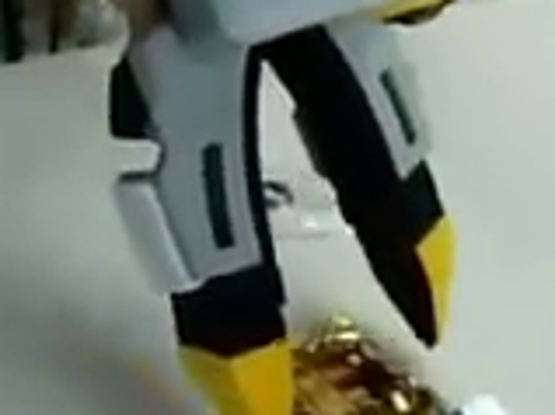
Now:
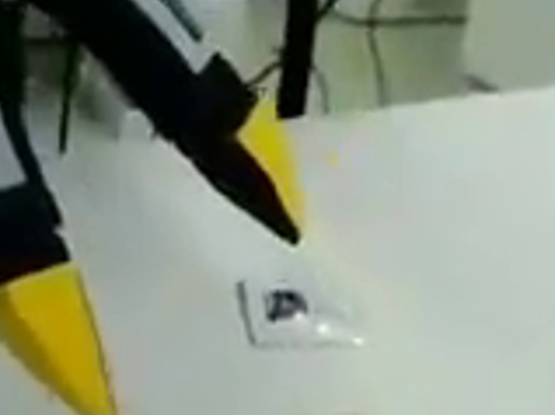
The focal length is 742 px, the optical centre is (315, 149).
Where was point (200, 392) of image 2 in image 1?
hidden
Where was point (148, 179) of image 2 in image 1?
hidden
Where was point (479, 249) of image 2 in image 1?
[485, 140]
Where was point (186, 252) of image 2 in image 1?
hidden
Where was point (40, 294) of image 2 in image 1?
moved
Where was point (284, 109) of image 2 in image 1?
hidden
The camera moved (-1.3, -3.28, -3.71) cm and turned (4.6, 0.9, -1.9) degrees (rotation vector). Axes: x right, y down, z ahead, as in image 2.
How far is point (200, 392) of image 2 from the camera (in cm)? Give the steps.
Same point in image 1: hidden, so can't triangulate
Depth ≈ 32.0 cm
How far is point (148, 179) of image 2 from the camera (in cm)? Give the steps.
Same point in image 1: hidden, so can't triangulate
Depth ≈ 50.2 cm
